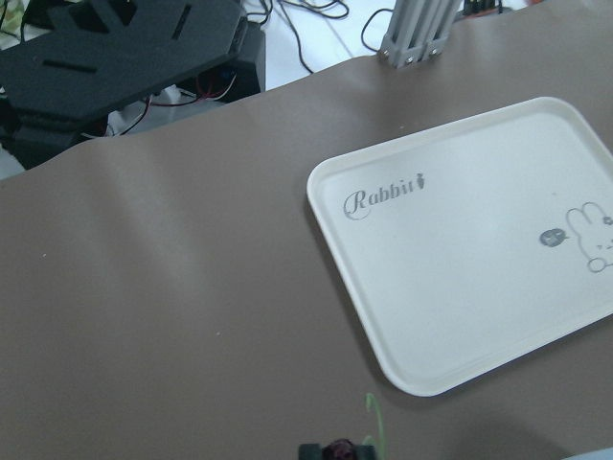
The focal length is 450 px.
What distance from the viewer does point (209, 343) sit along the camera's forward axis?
34.7 cm

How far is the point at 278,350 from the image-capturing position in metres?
0.349

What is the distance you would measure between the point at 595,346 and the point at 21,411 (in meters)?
0.449

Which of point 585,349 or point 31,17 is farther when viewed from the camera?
point 31,17

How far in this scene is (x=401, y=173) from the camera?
42.9 cm

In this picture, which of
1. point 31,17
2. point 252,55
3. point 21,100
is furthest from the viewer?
point 31,17

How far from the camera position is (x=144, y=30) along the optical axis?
45.8cm

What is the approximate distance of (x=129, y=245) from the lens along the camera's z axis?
0.376 metres

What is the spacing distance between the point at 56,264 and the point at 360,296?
25.1 cm

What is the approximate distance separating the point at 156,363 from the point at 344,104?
0.996 feet

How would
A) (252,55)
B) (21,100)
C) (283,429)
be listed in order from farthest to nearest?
(252,55)
(21,100)
(283,429)

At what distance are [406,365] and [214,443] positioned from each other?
6.10 inches

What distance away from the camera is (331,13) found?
0.674 m

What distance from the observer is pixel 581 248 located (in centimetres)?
40.9

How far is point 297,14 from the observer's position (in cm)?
66.9

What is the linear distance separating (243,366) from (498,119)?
356 mm

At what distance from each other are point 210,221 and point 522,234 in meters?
0.285

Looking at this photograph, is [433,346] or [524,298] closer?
[433,346]

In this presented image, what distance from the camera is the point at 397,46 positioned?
0.463 meters

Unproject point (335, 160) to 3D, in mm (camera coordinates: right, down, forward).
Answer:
(27, -68, 419)

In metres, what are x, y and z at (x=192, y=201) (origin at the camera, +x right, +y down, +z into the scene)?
(-0.103, -0.028, 0.399)

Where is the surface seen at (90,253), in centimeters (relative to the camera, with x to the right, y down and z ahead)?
(-18.0, 1.7, 37.1)

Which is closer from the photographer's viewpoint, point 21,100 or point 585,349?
point 585,349
